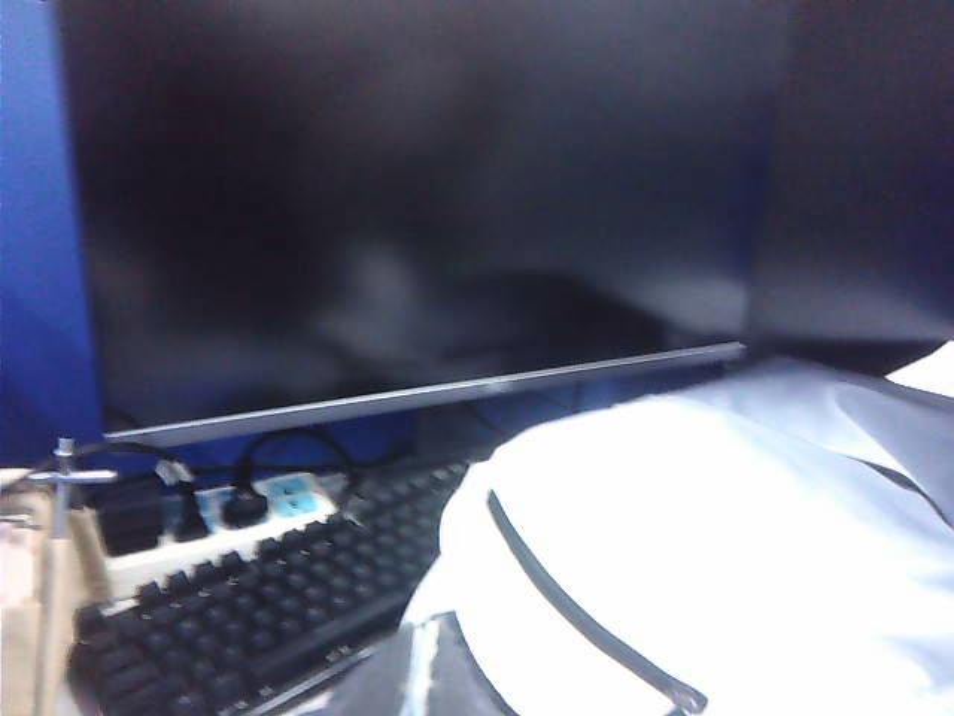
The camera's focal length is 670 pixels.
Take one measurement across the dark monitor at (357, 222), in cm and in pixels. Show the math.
Real size ≈ 59.2 cm
Opposite edges: (82, 222), (757, 222)
Size in pixels = 757 - 82 = 675 px
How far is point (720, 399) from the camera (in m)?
0.512
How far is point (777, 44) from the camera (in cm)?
63.4
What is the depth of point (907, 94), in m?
0.728
